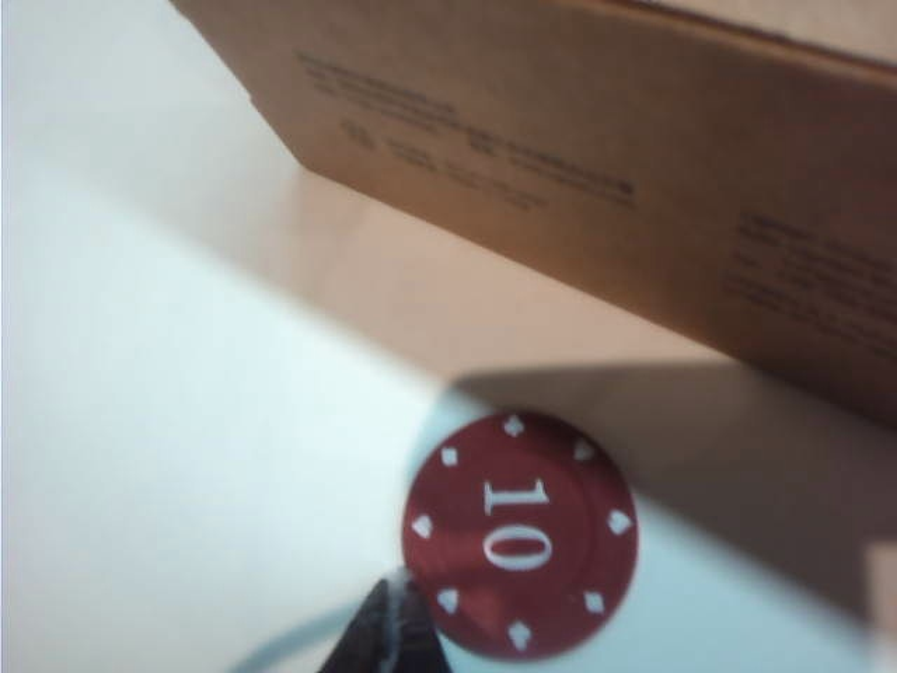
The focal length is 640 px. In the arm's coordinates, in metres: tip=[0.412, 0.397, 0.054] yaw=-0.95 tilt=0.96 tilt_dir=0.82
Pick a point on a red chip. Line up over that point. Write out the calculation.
Red chip: at (522, 532)
Going straight down, the gripper lands at: (419, 583)
Error right in the image: about 0.017 m
Error up in the image: about 0.008 m
Image right, in the arm's axes = (cos(yaw), sin(yaw)) = (cos(-0.95), sin(-0.95)) = (0.582, -0.813)
Image up, in the arm's axes = (-sin(yaw), cos(yaw)) = (0.813, 0.582)
Move = error right * image right + error up * image up = 0.017 * (0.582, -0.813) + 0.008 * (0.813, 0.582) = (0.016, -0.009) m
Target = tip + move = (0.412, 0.397) + (0.016, -0.009) = (0.428, 0.388) m
Distance to move = sqrt(0.016^2 + (-0.009)^2) = 0.018 m
Lined up already (within 0.02 m)? 0.018 < 0.02, so yes
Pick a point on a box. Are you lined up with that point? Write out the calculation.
Box: at (690, 164)
Going straight down, the gripper lands at: (419, 583)
Error right in the image: about 0.043 m
Error up in the image: about 0.040 m
Image right, in the arm's axes = (cos(yaw), sin(yaw)) = (cos(-0.95), sin(-0.95)) = (0.582, -0.813)
Image up, in the arm's axes = (-sin(yaw), cos(yaw)) = (0.813, 0.582)
Move = error right * image right + error up * image up = 0.043 * (0.582, -0.813) + 0.040 * (0.813, 0.582) = (0.058, -0.012) m
Target = tip + move = (0.412, 0.397) + (0.058, -0.012) = (0.470, 0.385) m
Distance to move = sqrt(0.058^2 + (-0.012)^2) = 0.059 m
Lined up (within 0.02 m)? 0.059 >= 0.02, so no
